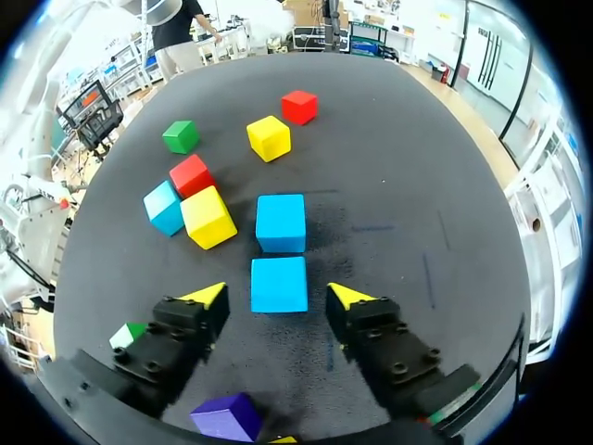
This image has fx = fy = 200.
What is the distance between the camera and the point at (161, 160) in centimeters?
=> ~20.7 centimeters
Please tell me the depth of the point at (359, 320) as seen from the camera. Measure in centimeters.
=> ~6.5 centimeters
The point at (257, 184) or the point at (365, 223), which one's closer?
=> the point at (365, 223)
